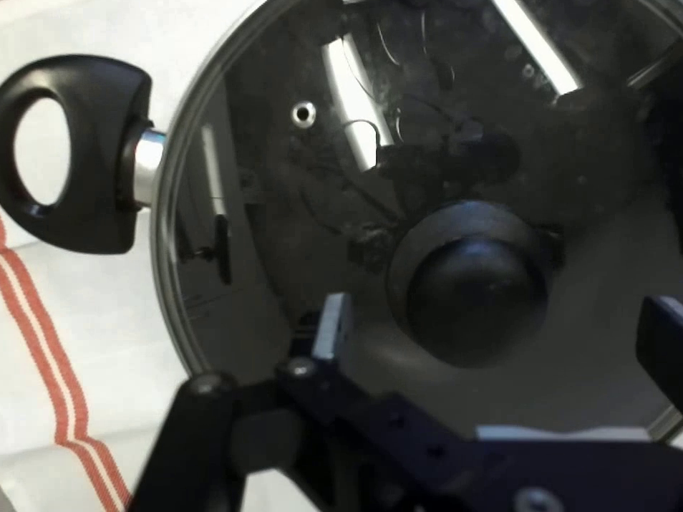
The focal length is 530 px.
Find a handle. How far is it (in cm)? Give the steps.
Pixel: (105, 165)
Endpoints: (47, 242), (91, 55)
Size in the image = √((91 - 47)² + (242 - 55)²) = 192 px
True size ≈ 7.8 cm
Distance from the camera = focal length · true size / size in the image = 530 · 7.8 / 192 = 21.5 cm
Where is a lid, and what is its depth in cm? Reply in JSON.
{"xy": [464, 167], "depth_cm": 18.8}
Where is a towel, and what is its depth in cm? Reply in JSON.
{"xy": [119, 319], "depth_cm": 34.4}
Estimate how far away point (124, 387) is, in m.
0.36
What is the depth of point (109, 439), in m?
0.37
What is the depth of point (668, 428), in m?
0.20
